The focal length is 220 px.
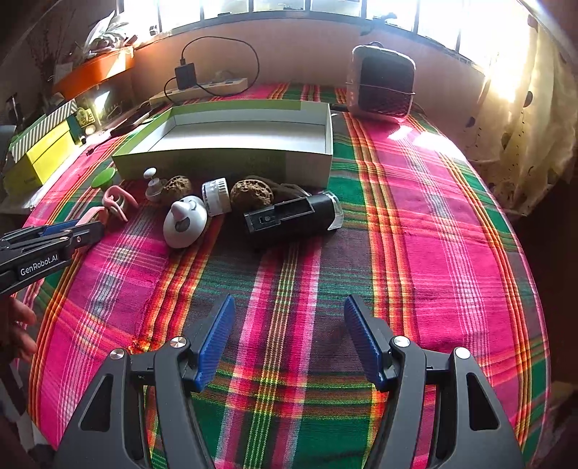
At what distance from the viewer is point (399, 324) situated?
0.387 feet

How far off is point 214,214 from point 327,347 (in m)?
0.122

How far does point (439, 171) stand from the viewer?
230mm

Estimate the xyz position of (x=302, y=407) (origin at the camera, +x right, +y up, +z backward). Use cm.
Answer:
(0.8, -8.5, -9.1)

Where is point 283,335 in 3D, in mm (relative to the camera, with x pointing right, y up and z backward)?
(-2, -52, -116)

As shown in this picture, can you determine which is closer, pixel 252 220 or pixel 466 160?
pixel 252 220

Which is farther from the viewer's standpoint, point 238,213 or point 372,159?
point 372,159

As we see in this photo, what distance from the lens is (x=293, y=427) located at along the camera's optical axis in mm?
83

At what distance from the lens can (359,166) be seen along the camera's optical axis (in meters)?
0.214

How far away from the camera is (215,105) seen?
26.6cm

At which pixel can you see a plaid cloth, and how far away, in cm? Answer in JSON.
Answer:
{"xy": [415, 234], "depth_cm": 16.2}

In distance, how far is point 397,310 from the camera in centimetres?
12.3

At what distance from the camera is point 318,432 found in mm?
81

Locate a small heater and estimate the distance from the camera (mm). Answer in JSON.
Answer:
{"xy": [383, 84], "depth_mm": 255}

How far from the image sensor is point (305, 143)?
24.2cm

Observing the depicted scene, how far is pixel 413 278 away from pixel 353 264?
4.6 centimetres

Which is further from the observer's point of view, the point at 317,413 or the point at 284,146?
the point at 284,146

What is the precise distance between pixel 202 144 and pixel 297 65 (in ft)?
1.312

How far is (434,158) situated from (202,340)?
0.337m
